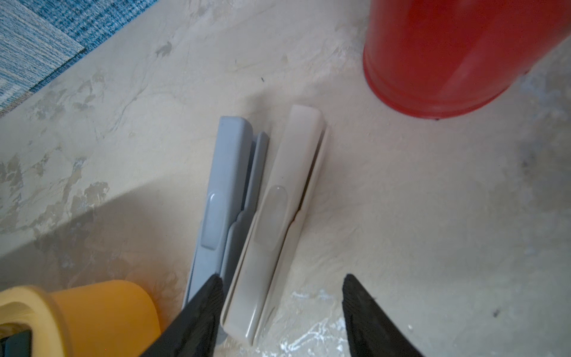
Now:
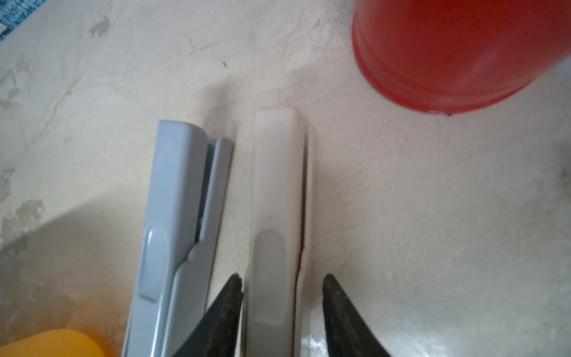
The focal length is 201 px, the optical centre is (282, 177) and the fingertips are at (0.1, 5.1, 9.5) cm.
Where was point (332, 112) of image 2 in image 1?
[346, 116]
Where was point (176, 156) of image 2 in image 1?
[232, 142]
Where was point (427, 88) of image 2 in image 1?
[419, 97]
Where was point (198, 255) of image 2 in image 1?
[243, 219]
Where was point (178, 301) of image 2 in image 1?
[230, 251]
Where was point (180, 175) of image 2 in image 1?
[235, 156]
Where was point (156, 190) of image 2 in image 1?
[216, 167]
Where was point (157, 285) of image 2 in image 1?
[215, 237]
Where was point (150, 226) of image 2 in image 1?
[212, 193]
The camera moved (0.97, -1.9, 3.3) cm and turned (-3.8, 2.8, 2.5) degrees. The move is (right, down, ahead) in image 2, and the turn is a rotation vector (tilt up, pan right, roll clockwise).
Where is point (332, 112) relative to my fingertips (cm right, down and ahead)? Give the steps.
Match in image 1: (346, 116)
Lens distortion: small
With the camera's turn undone = (346, 116) rotated by (3.8, -2.8, -2.5) degrees = (334, 100)
Disparity in y = 100 - 112 = -12 px
Pixels from centre = 100 - 177 = -77 px
Depth = (focal length * move down - pixels from centre * move ahead) / disparity = (201 * (-1.9) - (-77) * 3.3) / (-12) = (-381.9 - (-254.1)) / (-12) = -127.8 / (-12) = 10.7 cm
Right of the camera: about 2.7 cm
Down from the camera: about -3.2 cm
From the fingertips = (right, down, depth) - fingertips = (2.7, -3.2, 10.7) - (0.1, 5.1, 9.5) = (2.6, -8.3, 1.2) cm
Is that point where the fingertips would close? no
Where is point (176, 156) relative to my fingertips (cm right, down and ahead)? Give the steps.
Match in image 1: (232, 142)
Lens distortion: small
With the camera's turn undone = (232, 142) rotated by (3.8, -2.8, -2.5) degrees = (219, 130)
Disparity in x = 219 - 176 = 43 px
Pixels from centre = 219 - 282 = -63 px
Depth = (focal length * move right - pixels from centre * move ahead) / disparity = (201 * 0.97 - (-63) * 3.3) / 43 = (194.97 - (-207.9)) / 43 = 402.87 / 43 = 9.4 cm
Right of the camera = (x - centre x) * depth / focal length = (176 - 282) * 9.4 / 201 = -5.0 cm
Down from the camera = (y - centre y) * depth / focal length = (156 - 177) * 9.4 / 201 = -1.0 cm
From the fingertips = (right, down, depth) - fingertips = (-5.0, -1.0, 9.4) - (0.1, 5.1, 9.5) = (-5.1, -6.1, -0.1) cm
Is that point where the fingertips would close? no
